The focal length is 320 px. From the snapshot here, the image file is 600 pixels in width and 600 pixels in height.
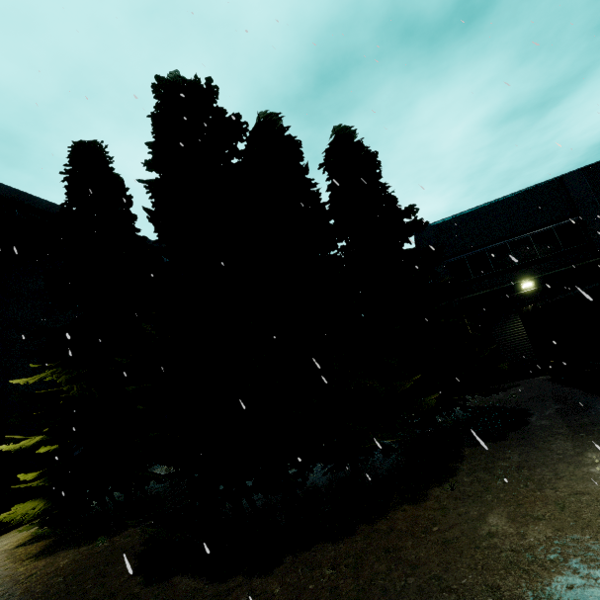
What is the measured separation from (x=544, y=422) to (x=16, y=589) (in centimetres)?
1452

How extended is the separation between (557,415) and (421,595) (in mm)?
8695

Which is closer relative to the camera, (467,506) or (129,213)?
(467,506)

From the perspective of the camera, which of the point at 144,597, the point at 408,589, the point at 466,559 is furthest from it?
the point at 144,597

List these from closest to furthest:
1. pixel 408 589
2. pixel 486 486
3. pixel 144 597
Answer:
pixel 408 589
pixel 144 597
pixel 486 486

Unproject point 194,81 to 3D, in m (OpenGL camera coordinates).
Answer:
(-3.94, 8.10, -11.57)

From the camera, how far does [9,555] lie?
9.82 m

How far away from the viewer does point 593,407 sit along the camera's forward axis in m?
9.94

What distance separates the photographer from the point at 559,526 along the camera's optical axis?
489 centimetres

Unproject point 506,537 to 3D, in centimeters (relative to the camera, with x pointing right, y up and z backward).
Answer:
(317, -364, -494)

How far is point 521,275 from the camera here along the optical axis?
18093 millimetres

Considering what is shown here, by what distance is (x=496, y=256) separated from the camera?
739 inches

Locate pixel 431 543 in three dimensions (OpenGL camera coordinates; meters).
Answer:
(2.14, -3.98, -5.25)

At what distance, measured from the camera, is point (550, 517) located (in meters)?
5.16

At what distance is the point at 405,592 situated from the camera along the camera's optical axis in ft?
14.2

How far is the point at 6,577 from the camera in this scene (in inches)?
320

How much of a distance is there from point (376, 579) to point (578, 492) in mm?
3952

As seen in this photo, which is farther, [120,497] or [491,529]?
[120,497]

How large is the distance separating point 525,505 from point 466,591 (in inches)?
95.3

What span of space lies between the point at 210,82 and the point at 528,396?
18012mm

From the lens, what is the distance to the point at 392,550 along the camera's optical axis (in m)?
5.32

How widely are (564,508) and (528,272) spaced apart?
52.7 ft
